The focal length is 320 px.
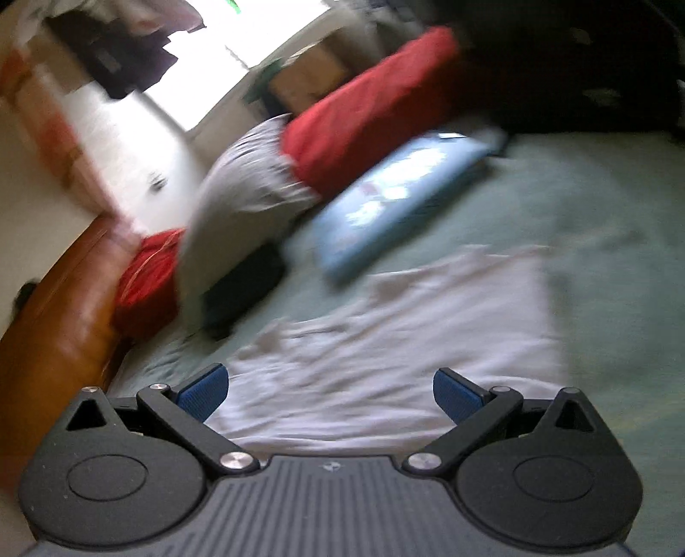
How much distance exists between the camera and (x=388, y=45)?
4.308 feet

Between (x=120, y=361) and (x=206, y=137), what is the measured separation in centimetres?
191.2

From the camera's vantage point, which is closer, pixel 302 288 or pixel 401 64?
pixel 302 288

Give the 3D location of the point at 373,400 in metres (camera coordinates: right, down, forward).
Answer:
(0.033, 0.084, 0.241)

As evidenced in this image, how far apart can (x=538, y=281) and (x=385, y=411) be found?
15.1 cm

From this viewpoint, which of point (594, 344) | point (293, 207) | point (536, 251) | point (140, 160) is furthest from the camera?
point (140, 160)

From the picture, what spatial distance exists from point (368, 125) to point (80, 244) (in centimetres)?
154.1

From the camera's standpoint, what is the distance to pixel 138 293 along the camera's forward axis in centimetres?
97.9

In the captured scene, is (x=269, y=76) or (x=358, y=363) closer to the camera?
(x=358, y=363)

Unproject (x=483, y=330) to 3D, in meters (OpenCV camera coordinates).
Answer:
(0.107, 0.026, 0.206)

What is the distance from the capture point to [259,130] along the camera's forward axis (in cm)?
93.0

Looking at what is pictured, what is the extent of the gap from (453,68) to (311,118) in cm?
46.0

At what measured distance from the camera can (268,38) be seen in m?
1.70

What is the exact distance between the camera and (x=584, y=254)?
0.19 metres

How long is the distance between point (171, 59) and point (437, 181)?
2198mm

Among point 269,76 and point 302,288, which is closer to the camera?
point 302,288

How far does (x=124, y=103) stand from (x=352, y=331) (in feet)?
9.07

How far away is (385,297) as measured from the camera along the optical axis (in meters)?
0.32

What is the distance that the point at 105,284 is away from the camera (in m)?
1.28

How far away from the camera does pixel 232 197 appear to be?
61.5 centimetres

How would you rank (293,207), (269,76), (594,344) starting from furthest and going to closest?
(269,76) → (293,207) → (594,344)

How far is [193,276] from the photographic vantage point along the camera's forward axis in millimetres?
665

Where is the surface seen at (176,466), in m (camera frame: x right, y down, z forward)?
(-0.031, 0.034, 0.051)
